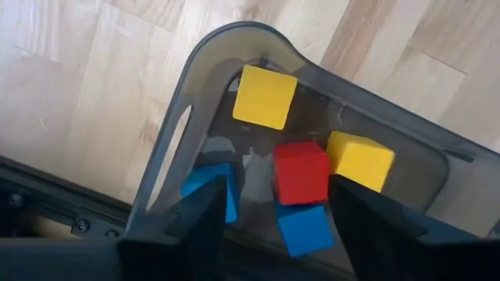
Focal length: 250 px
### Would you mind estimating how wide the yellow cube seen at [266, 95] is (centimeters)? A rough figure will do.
About 3 centimeters.

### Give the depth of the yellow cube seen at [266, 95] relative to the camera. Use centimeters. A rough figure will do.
About 14 centimeters.

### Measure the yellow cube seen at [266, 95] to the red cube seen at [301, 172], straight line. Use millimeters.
About 48 millimeters.

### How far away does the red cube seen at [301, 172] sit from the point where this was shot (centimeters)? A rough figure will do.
About 15 centimeters.

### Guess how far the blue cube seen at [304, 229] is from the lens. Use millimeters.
About 157 millimeters.

